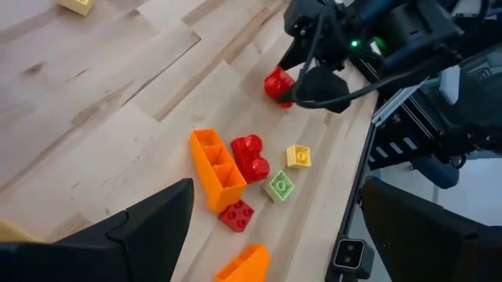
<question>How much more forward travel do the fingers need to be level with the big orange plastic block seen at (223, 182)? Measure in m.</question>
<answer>0.16 m</answer>
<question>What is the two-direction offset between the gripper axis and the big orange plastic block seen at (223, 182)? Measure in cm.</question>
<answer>left: 4 cm / down: 9 cm</answer>
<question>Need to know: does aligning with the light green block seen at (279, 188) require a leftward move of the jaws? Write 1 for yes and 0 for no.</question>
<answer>0</answer>
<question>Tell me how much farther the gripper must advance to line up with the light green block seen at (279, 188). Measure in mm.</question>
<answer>212 mm</answer>
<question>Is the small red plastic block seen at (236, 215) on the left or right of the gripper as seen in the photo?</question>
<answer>left</answer>
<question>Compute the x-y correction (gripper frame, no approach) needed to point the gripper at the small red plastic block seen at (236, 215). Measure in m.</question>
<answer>left: 0.03 m / down: 0.13 m</answer>
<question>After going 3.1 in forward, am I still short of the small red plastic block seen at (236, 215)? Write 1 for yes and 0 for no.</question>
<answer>1</answer>
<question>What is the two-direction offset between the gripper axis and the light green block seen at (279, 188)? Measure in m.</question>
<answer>right: 0.03 m / down: 0.12 m</answer>
